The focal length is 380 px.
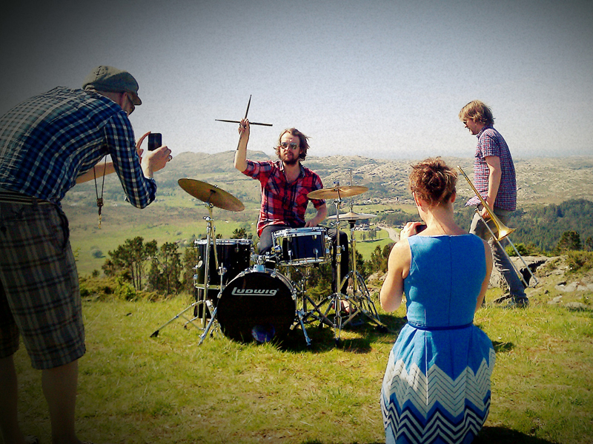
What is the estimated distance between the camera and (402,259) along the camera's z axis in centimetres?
191

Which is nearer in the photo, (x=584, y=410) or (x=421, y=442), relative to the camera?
(x=421, y=442)

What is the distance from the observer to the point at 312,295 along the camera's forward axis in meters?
7.75

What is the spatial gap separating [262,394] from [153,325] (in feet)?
8.56

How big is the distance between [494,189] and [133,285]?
6788 mm

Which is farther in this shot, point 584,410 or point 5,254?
point 584,410

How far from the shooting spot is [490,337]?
408 centimetres

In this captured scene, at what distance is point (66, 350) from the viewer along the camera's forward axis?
1.83 m

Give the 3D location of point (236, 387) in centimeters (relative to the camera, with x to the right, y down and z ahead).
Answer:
(-51, 140, 324)

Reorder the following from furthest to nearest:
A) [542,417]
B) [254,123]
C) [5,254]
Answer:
[254,123]
[542,417]
[5,254]

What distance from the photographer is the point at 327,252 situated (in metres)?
4.43

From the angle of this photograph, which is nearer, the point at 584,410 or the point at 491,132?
the point at 584,410

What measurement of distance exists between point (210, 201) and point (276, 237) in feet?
2.75

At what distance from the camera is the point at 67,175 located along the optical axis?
189 centimetres

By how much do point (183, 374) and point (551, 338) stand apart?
3.77 m

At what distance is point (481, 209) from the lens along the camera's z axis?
4.64m

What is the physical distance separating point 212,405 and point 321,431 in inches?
35.4

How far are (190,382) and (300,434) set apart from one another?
123cm

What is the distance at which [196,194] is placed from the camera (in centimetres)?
409

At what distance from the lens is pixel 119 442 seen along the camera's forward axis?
245cm

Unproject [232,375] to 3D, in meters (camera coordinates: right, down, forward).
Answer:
(-0.58, 1.39, 3.46)

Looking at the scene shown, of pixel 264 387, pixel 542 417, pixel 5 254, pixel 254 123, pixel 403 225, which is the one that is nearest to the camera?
pixel 5 254

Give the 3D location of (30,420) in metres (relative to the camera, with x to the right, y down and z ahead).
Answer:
(-1.87, 1.40, 2.69)
